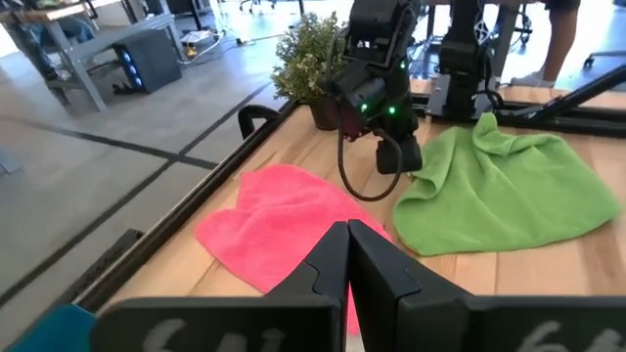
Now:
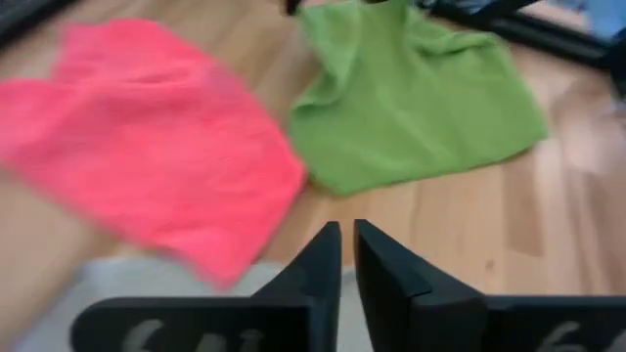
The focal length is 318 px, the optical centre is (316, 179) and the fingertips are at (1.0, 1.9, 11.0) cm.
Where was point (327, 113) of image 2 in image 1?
[420, 205]
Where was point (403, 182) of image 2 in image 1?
[481, 252]
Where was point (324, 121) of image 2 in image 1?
[418, 211]
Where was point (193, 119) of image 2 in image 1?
[322, 224]
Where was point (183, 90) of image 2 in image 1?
[315, 206]
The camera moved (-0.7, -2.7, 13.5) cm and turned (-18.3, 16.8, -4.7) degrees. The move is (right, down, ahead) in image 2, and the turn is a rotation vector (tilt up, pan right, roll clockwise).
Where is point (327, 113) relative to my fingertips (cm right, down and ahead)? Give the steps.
Match in image 1: (420, 205)
Lens distortion: small
Corrected for the turn = (420, 205) rotated by (18.3, -16.8, 4.7) degrees = (326, 107)
Parallax in y = 107 − 113 = -6 px, too small to triangulate
Depth by eye ≈ 34.9 cm
Right of the camera = (x − centre x) × depth ÷ focal length = (327 − 316) × 34.9 ÷ 318 = 1.2 cm
Down from the camera = (y − centre y) × depth ÷ focal length = (113 − 179) × 34.9 ÷ 318 = -7.2 cm
Offset = (right, down, depth) − fingertips = (1.2, -7.2, 34.9) − (1.0, 1.9, 11.0) = (0.2, -9.1, 23.9) cm
Between the fingers? no
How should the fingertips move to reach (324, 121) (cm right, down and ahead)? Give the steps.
Match in image 1: (418, 211)
Lens distortion: small
Corrected for the turn = (418, 211) rotated by (18.3, -16.8, 4.7) degrees = (323, 113)
Parallax in y = 113 − 121 = -8 px, too small to triangulate
Depth by eye ≈ 34.2 cm
Right of the camera = (x − centre x) × depth ÷ focal length = (324 − 316) × 34.2 ÷ 318 = 0.9 cm
Down from the camera = (y − centre y) × depth ÷ focal length = (121 − 179) × 34.2 ÷ 318 = -6.2 cm
Offset = (right, down, depth) − fingertips = (0.9, -6.2, 34.2) − (1.0, 1.9, 11.0) = (-0.1, -8.1, 23.2) cm
Between the fingers? no
